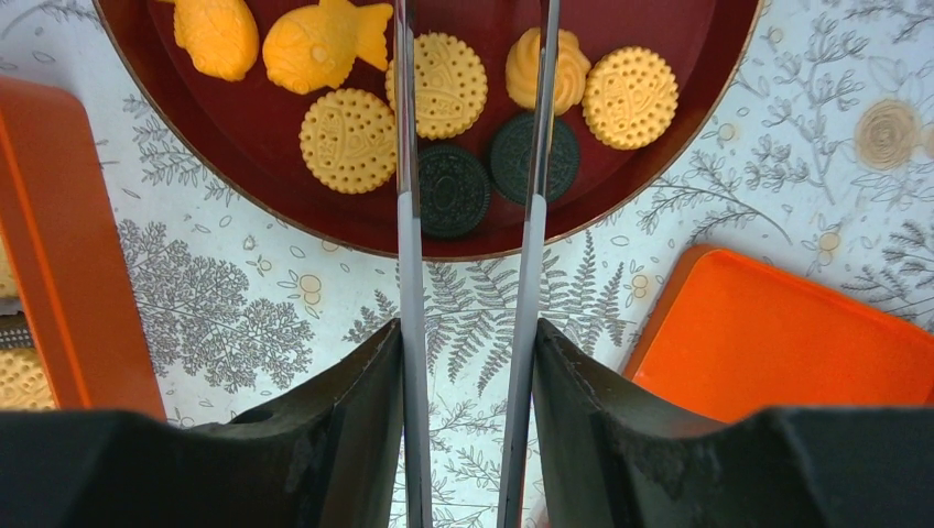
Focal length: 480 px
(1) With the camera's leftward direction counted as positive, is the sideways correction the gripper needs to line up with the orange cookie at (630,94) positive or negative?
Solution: Negative.
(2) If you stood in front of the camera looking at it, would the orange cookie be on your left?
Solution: Yes.
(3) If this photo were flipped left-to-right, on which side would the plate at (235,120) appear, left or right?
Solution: Right.
